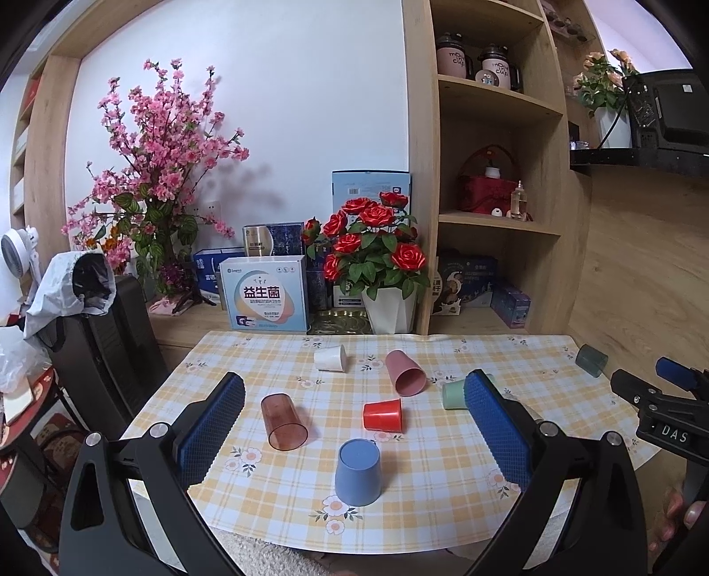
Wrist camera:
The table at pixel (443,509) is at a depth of 30 centimetres.
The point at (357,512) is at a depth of 31 centimetres.
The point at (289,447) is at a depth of 42 centimetres.
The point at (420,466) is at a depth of 39 centimetres.
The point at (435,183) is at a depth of 62 centimetres.
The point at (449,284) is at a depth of 94 centimetres.
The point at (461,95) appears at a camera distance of 59 centimetres.
